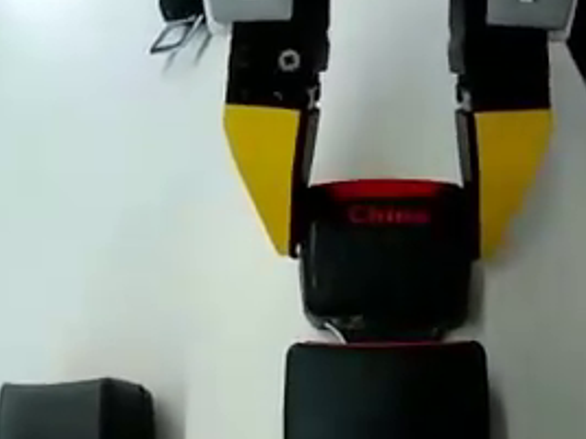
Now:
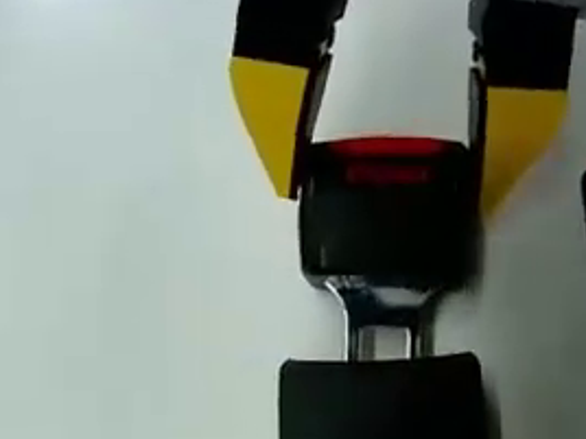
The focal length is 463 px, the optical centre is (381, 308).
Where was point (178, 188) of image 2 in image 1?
[8, 237]
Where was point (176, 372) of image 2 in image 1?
out of view
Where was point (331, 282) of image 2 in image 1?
moved
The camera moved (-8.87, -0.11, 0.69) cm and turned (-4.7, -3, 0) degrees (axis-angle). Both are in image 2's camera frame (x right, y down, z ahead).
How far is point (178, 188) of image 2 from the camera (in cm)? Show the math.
In image 1: (8, 237)
Lens distortion: too large to triangulate
Estimated depth ≈ 16.3 cm
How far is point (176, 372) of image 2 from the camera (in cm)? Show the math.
In image 1: out of view, so can't triangulate
Estimated depth ≈ 14.3 cm
